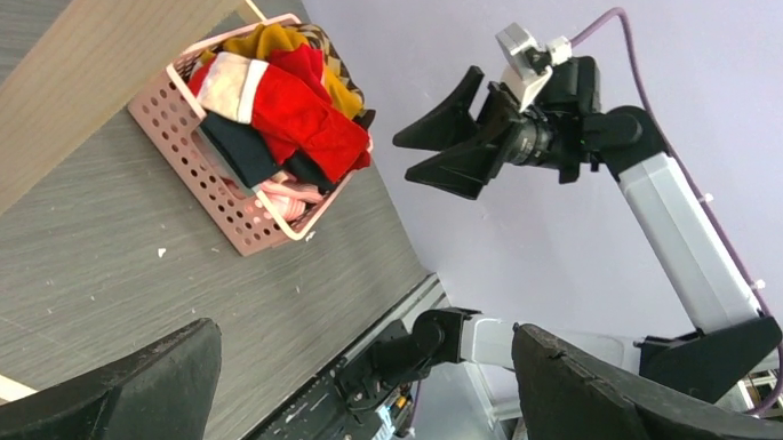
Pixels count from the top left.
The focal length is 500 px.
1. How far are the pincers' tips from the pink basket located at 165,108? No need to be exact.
about 40 cm
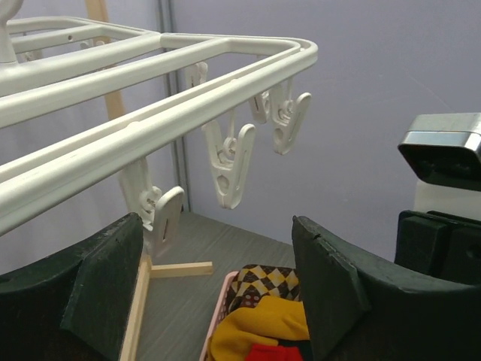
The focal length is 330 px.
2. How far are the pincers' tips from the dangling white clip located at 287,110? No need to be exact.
about 13 cm
